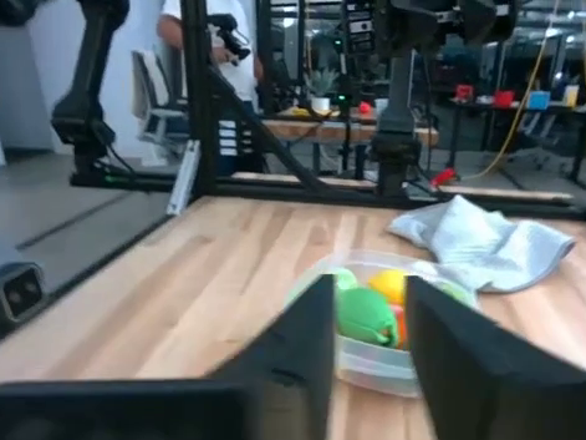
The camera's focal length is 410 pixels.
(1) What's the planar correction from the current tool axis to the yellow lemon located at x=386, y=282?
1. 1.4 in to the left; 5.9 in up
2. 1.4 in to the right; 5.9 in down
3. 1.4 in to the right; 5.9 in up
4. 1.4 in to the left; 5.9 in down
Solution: 2
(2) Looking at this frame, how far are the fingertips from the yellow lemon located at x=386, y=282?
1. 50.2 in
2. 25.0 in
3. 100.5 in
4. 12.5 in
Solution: 4
